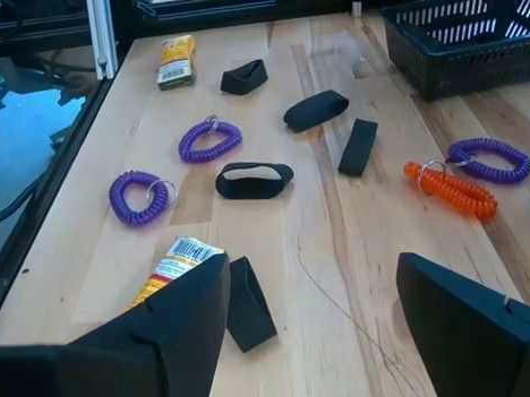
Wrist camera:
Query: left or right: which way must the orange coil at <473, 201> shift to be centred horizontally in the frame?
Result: left
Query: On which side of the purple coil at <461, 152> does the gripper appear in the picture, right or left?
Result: left
